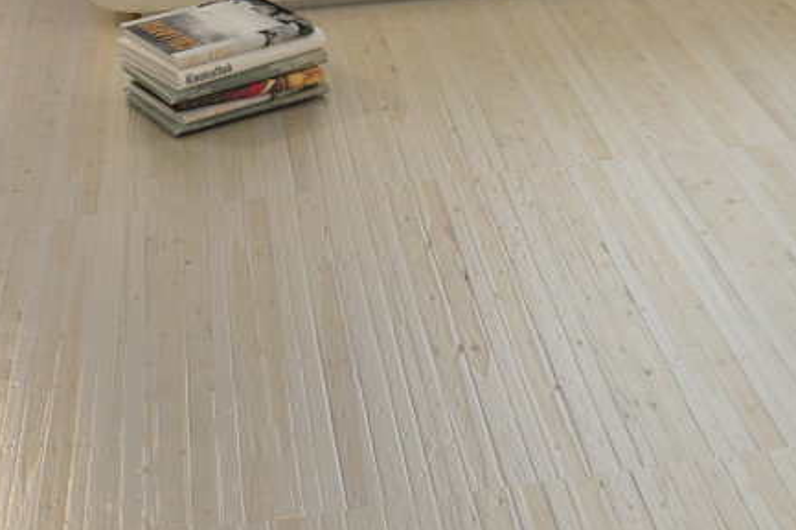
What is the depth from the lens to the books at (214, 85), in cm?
318.1
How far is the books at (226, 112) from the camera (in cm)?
319.5
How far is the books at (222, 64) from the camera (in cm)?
316.9
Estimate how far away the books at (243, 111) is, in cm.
320.5
